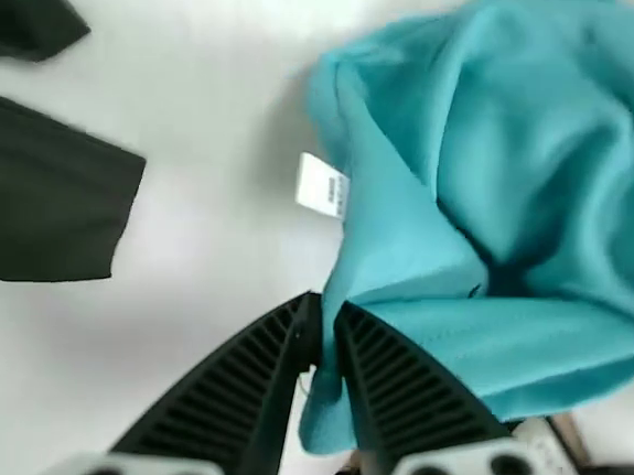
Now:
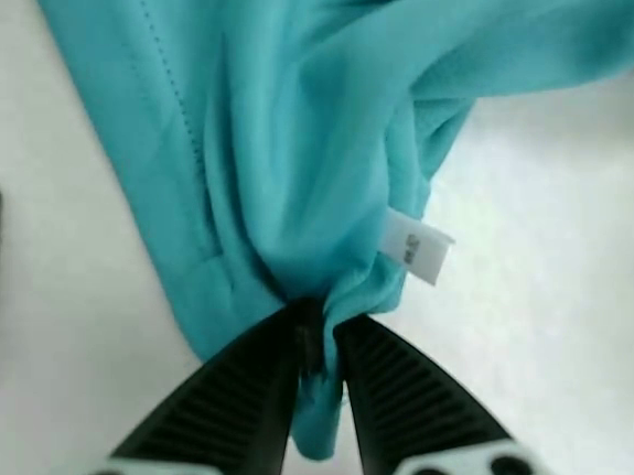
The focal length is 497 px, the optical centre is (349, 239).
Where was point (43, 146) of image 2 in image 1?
[176, 131]
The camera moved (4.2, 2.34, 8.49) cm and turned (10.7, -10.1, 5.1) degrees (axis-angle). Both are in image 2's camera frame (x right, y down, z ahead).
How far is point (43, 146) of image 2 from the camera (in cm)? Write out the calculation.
In image 1: (176, 131)
Lens distortion: small
Without the rotation = (176, 131) rotated by (-10.7, 10.1, -5.1) degrees = (268, 239)
Disparity in x = 268 − 43 = 225 px
Pixels from centre = 268 − 349 = -81 px
Depth = (focal length × move right − pixels from centre × move ahead) ÷ disparity = (497 × 4.2 − (-81) × 8.49) ÷ 225 = (2087.4 − (-687.69)) ÷ 225 = 2775.09 ÷ 225 = 12.3 cm
